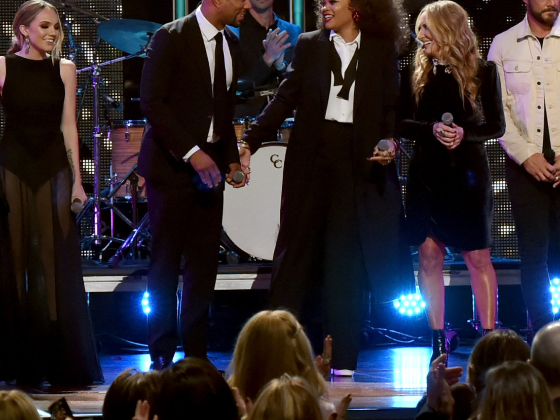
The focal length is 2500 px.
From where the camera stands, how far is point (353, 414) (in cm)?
971

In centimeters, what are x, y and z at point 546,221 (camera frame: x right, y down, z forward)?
(133, 6, 1245)

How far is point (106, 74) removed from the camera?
18865 millimetres

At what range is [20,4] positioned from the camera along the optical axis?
61.8ft

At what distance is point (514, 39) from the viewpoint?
41.9ft

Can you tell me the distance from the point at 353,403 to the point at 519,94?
3013 mm

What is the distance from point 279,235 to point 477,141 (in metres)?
1.09

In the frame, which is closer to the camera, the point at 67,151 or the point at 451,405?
the point at 451,405

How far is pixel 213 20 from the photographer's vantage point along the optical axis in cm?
1183

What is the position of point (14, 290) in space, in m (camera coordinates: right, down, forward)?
(-1.22, 0.37, 11.44)

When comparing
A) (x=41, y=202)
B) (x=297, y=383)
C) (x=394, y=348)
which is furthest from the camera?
(x=394, y=348)

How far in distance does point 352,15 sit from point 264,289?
4509 millimetres

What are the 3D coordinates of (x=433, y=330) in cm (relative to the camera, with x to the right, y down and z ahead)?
(75, 59, 1226)

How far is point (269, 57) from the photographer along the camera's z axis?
16466mm

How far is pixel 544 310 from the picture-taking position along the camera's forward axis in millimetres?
12399

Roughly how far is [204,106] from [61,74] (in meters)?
0.74

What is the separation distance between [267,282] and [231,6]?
4207mm

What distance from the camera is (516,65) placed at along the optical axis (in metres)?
12.7

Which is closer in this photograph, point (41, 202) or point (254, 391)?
point (254, 391)

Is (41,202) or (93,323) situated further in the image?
(93,323)

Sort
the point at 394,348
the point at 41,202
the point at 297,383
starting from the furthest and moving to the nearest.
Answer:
the point at 394,348, the point at 41,202, the point at 297,383

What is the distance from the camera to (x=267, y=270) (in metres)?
15.8

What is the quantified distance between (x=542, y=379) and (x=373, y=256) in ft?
17.8
